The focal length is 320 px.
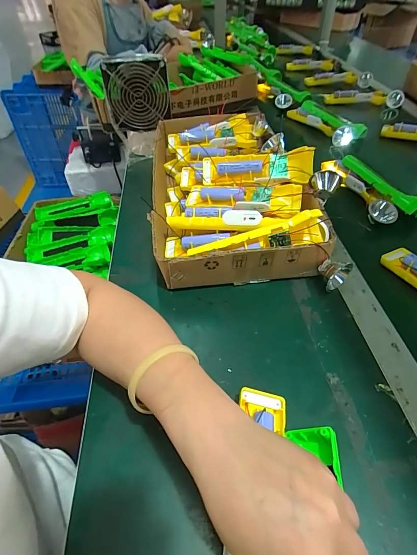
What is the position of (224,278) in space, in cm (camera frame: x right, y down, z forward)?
(2.1, 0.1, 39.9)

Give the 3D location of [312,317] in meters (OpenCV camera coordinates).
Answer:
(0.124, 0.047, 0.376)

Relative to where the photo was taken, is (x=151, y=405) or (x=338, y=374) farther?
(x=338, y=374)

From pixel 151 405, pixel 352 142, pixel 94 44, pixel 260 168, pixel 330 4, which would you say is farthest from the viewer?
pixel 330 4

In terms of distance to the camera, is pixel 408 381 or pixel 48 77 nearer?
pixel 408 381

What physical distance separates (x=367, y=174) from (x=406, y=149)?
294 millimetres

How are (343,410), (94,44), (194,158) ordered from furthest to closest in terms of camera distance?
1. (94,44)
2. (194,158)
3. (343,410)

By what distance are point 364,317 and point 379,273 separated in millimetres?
114

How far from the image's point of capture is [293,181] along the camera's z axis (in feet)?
1.46

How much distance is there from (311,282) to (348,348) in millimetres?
100

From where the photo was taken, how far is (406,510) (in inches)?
9.78

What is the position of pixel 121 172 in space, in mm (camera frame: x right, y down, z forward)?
(-275, -334, 1002)

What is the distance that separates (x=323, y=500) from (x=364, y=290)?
0.29 m

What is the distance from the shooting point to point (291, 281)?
0.42 meters

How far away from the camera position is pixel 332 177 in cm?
42.7

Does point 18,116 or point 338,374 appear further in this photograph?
point 18,116

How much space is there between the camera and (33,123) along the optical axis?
1.66 metres

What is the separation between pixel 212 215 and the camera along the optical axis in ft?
1.37

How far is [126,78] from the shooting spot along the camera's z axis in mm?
595

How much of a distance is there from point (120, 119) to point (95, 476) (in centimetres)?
61.4

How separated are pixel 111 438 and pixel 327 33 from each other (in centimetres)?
159.9

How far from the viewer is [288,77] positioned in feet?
3.85

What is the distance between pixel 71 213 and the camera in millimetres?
704
